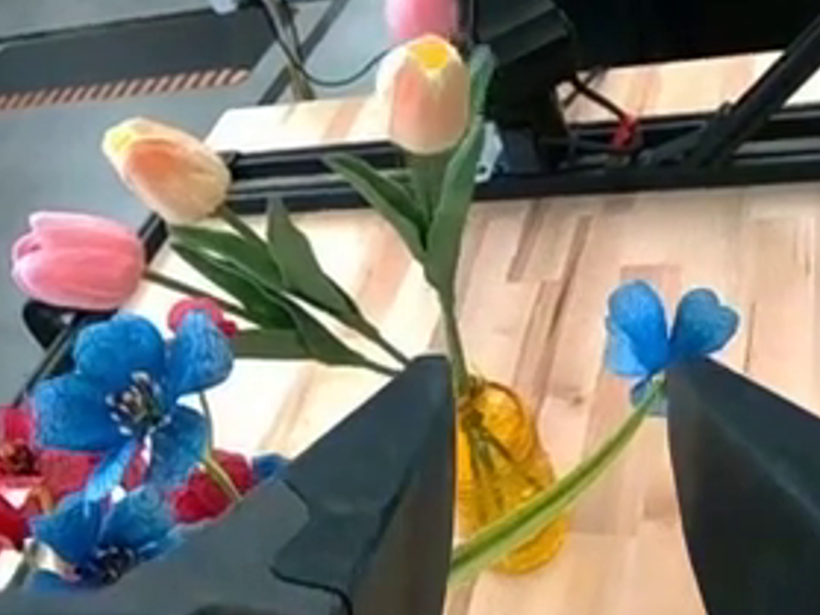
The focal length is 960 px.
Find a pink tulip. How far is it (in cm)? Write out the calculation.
Pixel: (74, 251)
Opposite edges: (71, 308), (84, 215)
Apparent span = √((84 − 71)² + (308 − 215)²) = 94 px
True span ≈ 3.5 cm
Depth = focal length × true span ÷ apparent span = 960 × 3.5 ÷ 94 = 35.7 cm
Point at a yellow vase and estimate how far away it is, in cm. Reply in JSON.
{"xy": [506, 472], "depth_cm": 49.4}
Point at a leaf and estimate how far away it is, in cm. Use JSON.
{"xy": [298, 263], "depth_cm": 41.3}
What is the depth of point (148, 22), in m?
3.86
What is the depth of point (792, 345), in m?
0.60
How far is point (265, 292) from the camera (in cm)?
40.6
